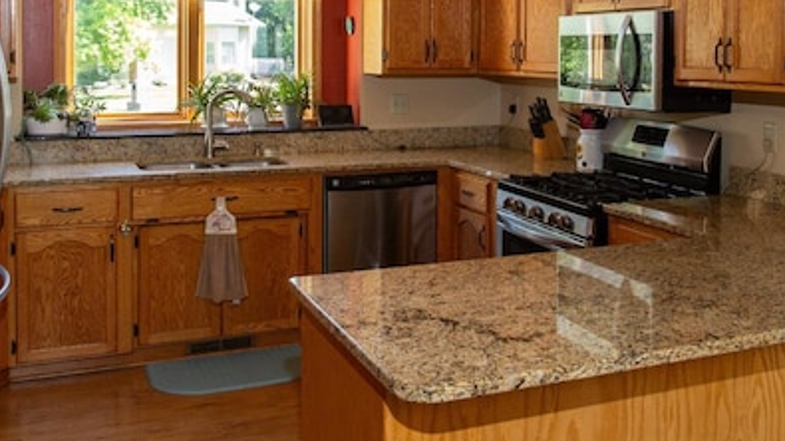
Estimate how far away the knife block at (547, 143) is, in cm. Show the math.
Opposite edges: (550, 120), (550, 165)
Real span: about 22.5 cm
Apparent span = 165 - 120 = 45 px
Focal length: about 1000 px
Distance = focal length * real span / apparent span = 1000 * 22.5 / 45 = 500.0 cm
